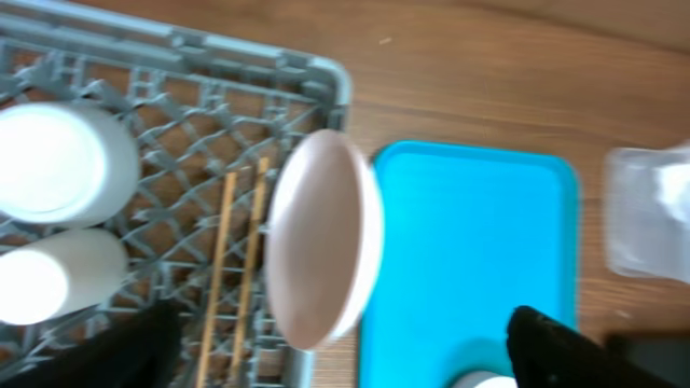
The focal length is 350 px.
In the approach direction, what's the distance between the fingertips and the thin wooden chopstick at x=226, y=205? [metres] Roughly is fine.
Around 0.27m
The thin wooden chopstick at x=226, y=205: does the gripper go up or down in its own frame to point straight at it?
Down
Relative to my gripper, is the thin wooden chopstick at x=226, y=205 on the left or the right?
Left
